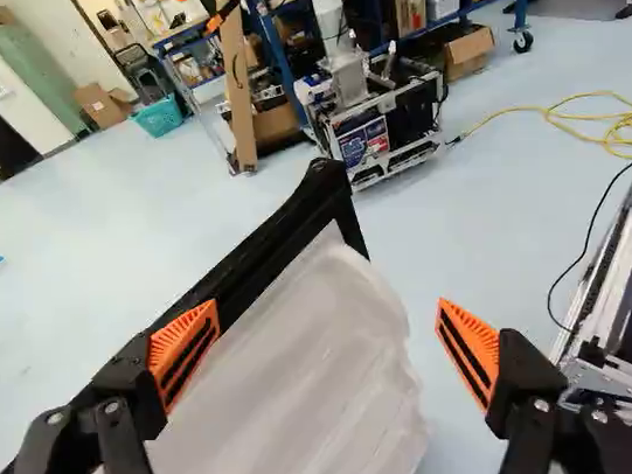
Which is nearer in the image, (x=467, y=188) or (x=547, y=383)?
(x=547, y=383)

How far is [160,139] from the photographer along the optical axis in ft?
11.796

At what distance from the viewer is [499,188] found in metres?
1.239

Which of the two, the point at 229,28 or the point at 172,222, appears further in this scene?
the point at 172,222

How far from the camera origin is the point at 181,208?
6.877ft

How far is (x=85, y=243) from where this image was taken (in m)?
2.186

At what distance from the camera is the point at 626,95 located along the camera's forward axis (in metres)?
1.392

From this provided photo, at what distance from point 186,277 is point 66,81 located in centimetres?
635.0

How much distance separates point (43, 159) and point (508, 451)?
24.753 ft

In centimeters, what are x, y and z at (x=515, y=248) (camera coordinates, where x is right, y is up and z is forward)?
(74.2, -4.1, 100.9)

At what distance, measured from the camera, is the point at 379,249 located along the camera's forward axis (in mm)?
1222

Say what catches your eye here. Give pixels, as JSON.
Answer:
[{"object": "fridge door", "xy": [261, 269]}]

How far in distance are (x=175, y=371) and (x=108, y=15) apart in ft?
24.878

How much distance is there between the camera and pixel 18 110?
15.555 ft

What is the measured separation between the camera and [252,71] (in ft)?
7.581

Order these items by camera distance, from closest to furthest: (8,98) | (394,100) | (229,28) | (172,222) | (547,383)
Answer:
(547,383) → (394,100) → (229,28) → (172,222) → (8,98)

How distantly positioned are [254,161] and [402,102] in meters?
1.170

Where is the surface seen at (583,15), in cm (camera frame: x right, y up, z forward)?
(221.9, 184.1, 220.8)
